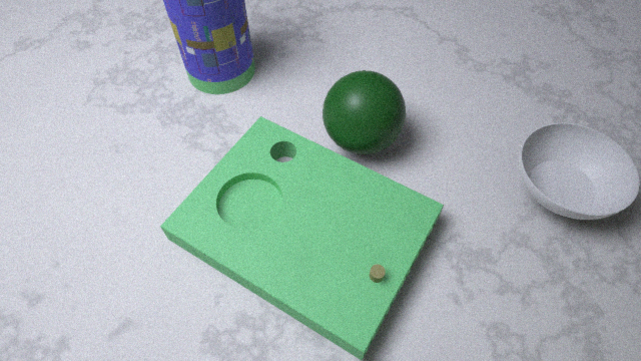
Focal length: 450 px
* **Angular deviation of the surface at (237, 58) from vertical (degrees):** 0
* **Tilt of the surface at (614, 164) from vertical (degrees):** 27
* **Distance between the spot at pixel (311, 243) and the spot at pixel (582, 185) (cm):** 21.1
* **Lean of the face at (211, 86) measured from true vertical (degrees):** 0
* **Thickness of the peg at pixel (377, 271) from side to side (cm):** 0.9
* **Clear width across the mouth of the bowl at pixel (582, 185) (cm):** 7.8
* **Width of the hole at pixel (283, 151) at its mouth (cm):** 2.0
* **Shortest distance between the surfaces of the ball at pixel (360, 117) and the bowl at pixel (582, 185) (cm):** 8.6
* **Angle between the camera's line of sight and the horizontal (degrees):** 56
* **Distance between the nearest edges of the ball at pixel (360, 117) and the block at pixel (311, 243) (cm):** 0.6
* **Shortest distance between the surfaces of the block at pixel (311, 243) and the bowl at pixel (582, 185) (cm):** 6.0
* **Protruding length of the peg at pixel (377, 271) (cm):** 0.7
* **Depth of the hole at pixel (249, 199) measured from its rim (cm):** 0.9
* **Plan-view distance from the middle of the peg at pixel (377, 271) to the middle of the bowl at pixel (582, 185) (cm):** 16.6
